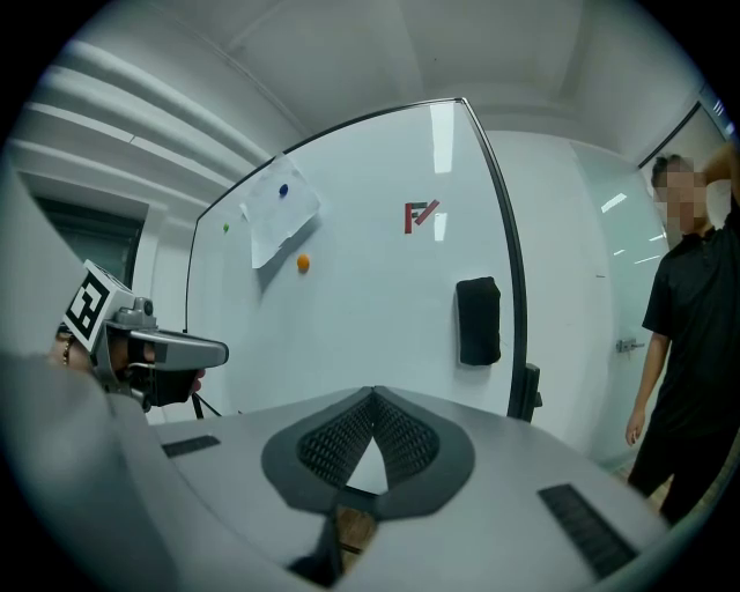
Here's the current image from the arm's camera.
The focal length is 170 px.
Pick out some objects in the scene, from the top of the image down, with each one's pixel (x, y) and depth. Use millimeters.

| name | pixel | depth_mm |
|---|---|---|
| white paper sheet | [282, 200] | 381 |
| whiteboard | [411, 209] | 273 |
| orange round magnet | [303, 264] | 329 |
| black whiteboard eraser | [478, 300] | 218 |

